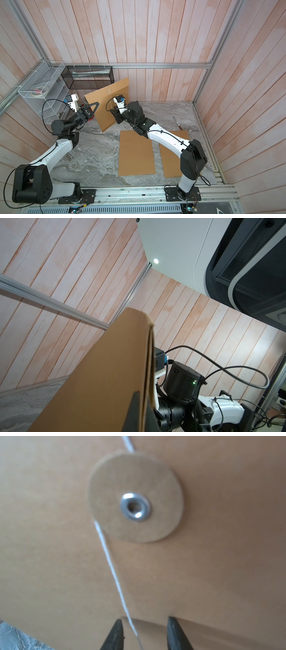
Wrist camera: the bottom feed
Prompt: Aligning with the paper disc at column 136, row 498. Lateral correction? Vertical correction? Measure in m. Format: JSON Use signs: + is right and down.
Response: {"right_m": -0.004, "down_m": -0.076}

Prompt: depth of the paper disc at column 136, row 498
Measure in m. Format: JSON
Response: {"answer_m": 0.052}

